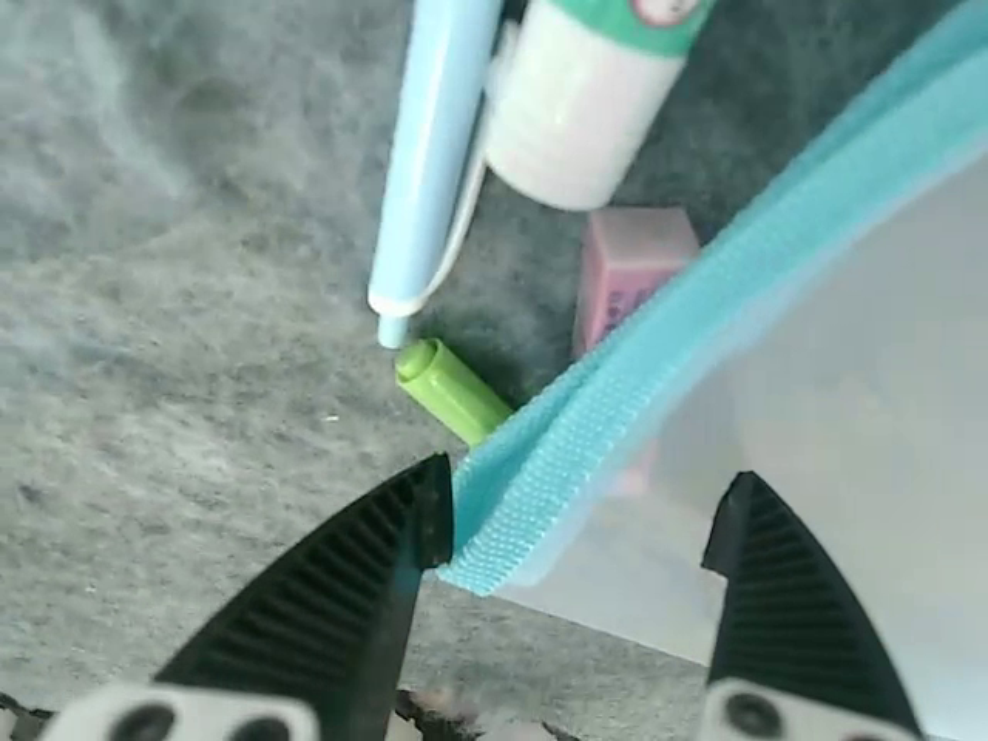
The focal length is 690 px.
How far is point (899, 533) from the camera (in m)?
0.163
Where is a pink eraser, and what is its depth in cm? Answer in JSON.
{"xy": [633, 270], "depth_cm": 10.4}
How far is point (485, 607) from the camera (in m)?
0.197
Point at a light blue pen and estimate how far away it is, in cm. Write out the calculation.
Pixel: (436, 155)
Endpoints: (389, 165), (482, 180)
Span in the image = sqrt((482 - 389)^2 + (180 - 165)^2) = 94 px
True span: about 1.4 cm
Depth = focal length * true span / span in the image = 690 * 1.4 / 94 = 10.3 cm
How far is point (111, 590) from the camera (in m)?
0.200
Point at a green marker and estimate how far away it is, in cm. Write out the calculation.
Pixel: (451, 392)
Endpoints: (404, 348), (491, 431)
Span in the image = sqrt((491 - 404)^2 + (431 - 348)^2) = 120 px
True span: about 2.3 cm
Depth = focal length * true span / span in the image = 690 * 2.3 / 120 = 13.2 cm
